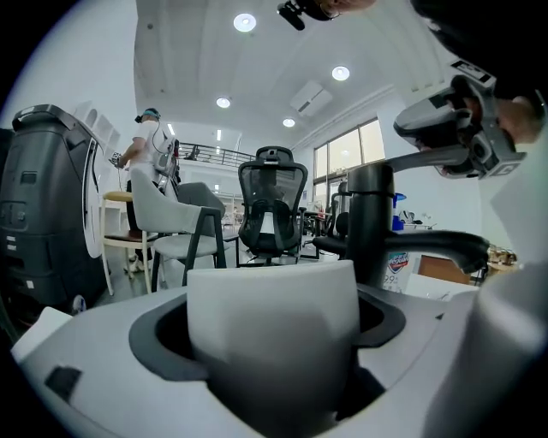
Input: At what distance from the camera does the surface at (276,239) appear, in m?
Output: Around 0.91 m.
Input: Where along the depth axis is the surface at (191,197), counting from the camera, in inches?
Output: Estimated at 31 in.
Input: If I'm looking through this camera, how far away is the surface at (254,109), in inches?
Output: The depth is 180 in.
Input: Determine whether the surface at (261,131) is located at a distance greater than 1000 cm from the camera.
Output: No.
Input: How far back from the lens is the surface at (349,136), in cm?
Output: Around 402 cm.
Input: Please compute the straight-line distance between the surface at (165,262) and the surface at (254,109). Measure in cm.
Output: Just about 626 cm.
